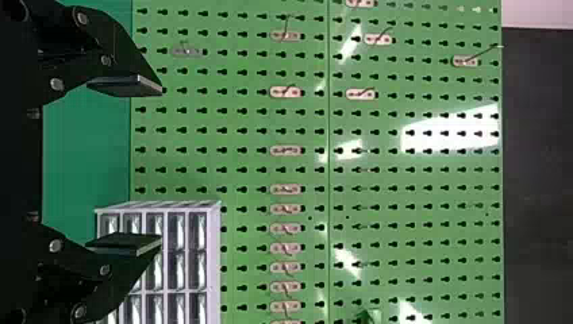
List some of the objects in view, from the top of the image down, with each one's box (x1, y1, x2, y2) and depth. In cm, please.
- green pegboard: [131, 0, 503, 324]; 79.2 cm
- white drawer organizer: [96, 201, 220, 324]; 57.7 cm

